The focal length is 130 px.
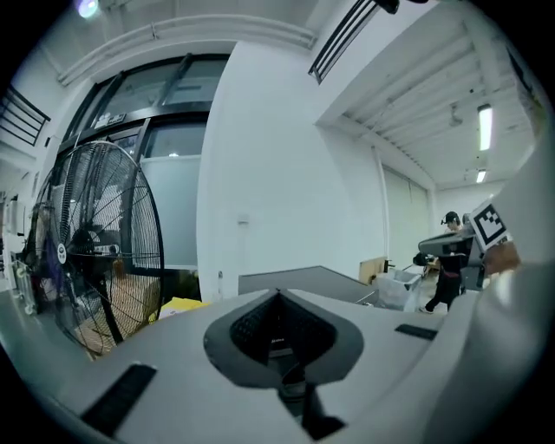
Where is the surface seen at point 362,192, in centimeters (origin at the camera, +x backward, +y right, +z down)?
(-151.2, 113.1, -38.9)

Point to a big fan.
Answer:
(94, 243)

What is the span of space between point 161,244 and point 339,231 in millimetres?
1947

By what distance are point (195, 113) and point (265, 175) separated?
4.448 ft

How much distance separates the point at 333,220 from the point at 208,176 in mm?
1272

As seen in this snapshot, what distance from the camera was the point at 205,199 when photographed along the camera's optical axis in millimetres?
975

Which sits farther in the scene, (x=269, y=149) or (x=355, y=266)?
(x=355, y=266)

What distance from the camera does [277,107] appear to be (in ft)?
4.03

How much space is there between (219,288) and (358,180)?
1853 mm

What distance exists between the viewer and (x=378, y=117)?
129.6cm

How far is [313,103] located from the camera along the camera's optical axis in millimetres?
1306

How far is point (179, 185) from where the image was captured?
122.7 cm

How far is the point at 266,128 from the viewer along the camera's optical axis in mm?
1171

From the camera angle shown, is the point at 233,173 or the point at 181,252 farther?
the point at 181,252

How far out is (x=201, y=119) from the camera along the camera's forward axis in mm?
1332

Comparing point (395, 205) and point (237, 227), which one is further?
point (395, 205)

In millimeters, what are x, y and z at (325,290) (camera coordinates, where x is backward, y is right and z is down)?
(-538, 224, 308)

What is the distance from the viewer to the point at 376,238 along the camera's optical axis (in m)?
1.56
